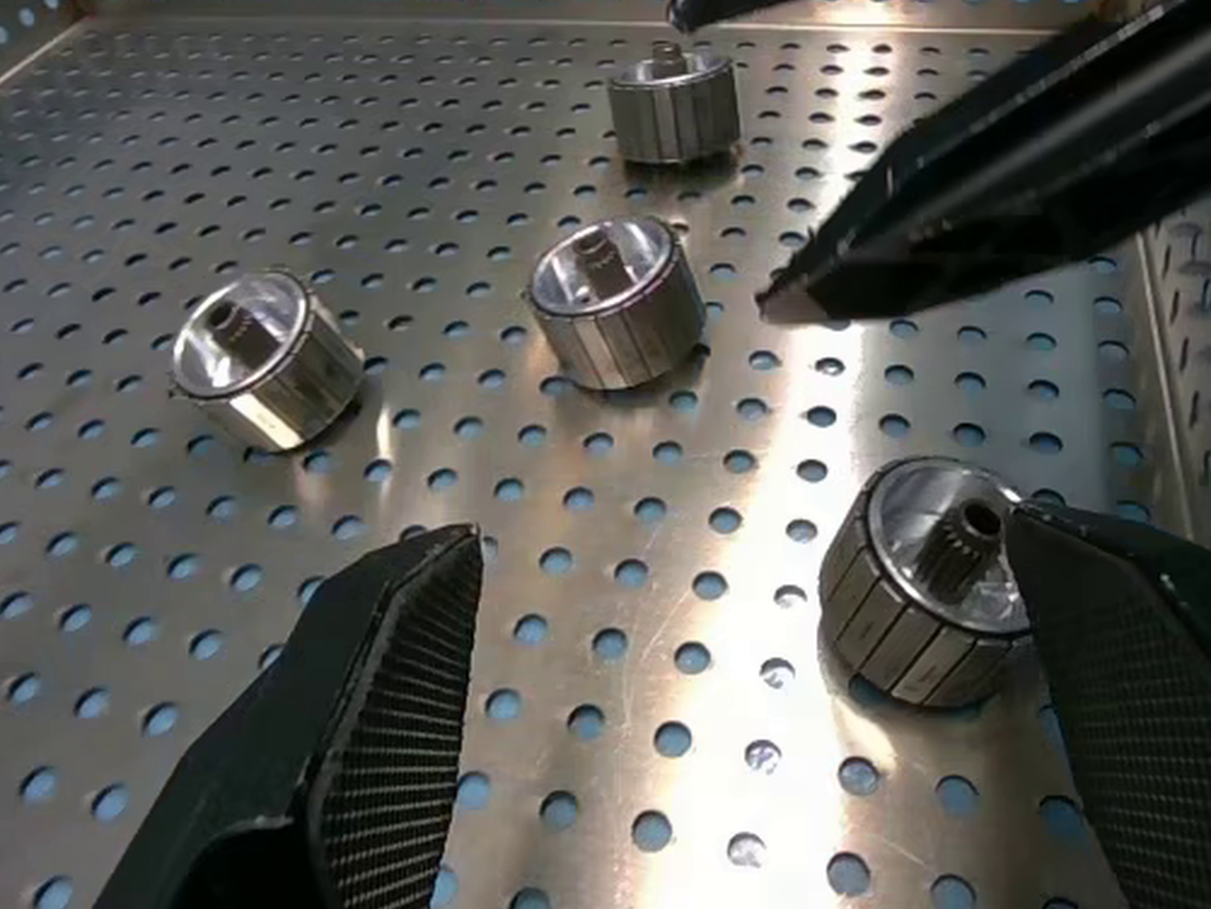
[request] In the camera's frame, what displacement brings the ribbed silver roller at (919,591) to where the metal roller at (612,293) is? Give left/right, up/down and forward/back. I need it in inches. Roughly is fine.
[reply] 2 in to the left / 2 in up / 3 in forward
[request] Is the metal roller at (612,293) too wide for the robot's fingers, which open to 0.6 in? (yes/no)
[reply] yes
